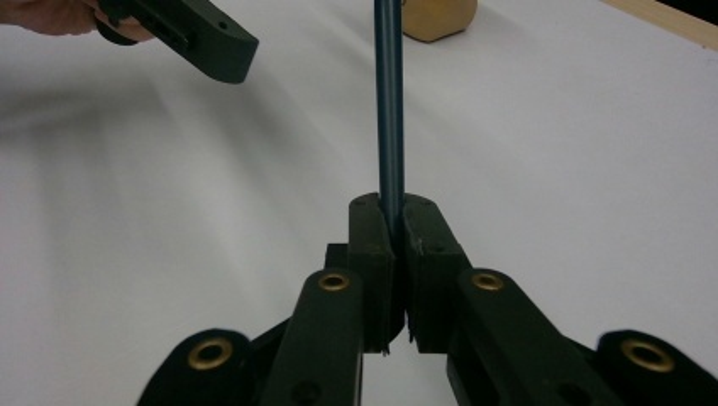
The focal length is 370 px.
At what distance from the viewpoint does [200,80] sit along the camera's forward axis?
25.7 centimetres

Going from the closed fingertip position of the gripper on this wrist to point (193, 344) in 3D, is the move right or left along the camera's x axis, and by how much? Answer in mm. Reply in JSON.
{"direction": "left", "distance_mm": 35}

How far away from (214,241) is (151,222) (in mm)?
36

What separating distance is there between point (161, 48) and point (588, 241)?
0.316m

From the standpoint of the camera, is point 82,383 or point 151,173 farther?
point 151,173

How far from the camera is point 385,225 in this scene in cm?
8.6

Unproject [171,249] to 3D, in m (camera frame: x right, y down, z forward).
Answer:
(-0.088, 0.022, 0.174)

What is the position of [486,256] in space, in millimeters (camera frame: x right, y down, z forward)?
(60, 25, 172)

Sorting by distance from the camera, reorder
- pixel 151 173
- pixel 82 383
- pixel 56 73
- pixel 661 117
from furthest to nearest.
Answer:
pixel 56 73, pixel 661 117, pixel 151 173, pixel 82 383

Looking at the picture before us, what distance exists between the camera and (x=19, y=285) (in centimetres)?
16.2

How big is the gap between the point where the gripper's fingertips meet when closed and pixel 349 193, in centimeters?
8.4

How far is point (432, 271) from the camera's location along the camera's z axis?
74 millimetres

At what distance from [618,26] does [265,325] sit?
0.361 metres

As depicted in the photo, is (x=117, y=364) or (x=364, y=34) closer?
(x=117, y=364)

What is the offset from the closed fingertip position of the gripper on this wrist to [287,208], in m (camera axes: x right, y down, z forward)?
(-0.045, -0.003, 0.076)

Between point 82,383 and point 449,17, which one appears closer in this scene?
point 82,383

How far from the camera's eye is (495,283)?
0.070m

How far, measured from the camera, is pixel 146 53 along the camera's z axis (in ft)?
0.912

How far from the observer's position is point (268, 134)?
0.222 m

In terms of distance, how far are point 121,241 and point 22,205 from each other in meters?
0.063

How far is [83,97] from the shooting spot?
0.804 ft

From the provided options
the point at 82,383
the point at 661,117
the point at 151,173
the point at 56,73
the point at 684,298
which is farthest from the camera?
the point at 56,73

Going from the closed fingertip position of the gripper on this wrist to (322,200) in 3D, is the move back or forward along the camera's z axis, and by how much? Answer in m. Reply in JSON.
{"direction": "forward", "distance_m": 0.079}

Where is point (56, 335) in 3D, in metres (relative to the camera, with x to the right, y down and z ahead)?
(-0.123, 0.054, 0.149)

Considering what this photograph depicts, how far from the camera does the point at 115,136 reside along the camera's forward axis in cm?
22.1

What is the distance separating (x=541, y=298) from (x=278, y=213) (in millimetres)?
128

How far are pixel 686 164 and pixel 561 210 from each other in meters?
0.089
